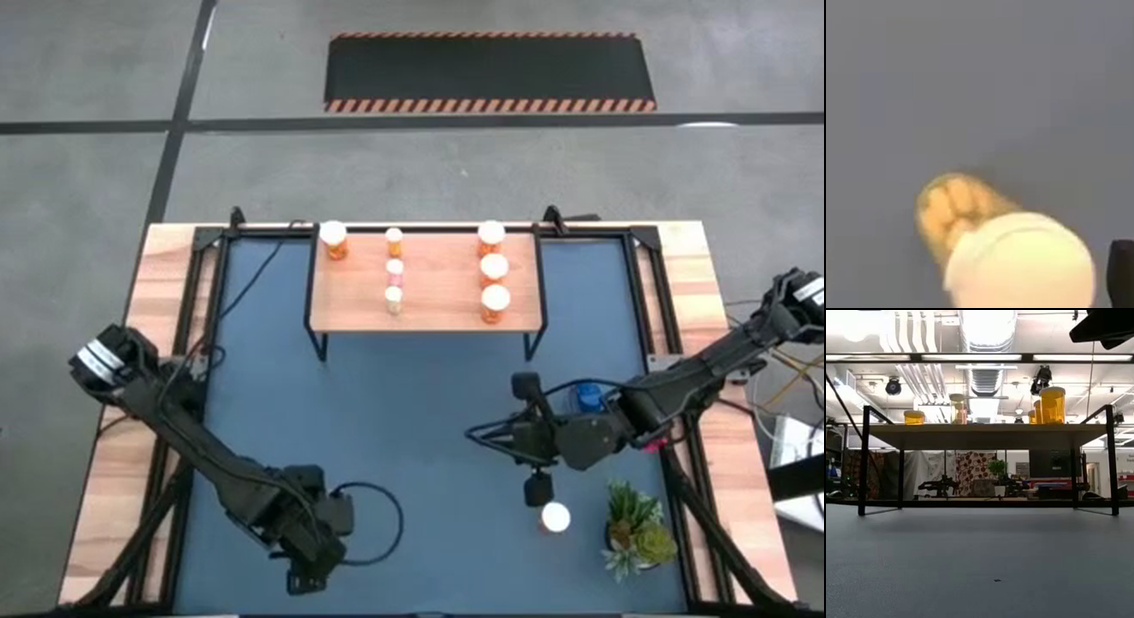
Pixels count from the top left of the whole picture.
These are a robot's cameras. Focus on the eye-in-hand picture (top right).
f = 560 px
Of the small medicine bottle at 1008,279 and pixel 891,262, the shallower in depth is the small medicine bottle at 1008,279.
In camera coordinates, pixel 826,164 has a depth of 150 mm.
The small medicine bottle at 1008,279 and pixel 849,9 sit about 84 mm from each other.
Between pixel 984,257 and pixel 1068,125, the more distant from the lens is pixel 1068,125.
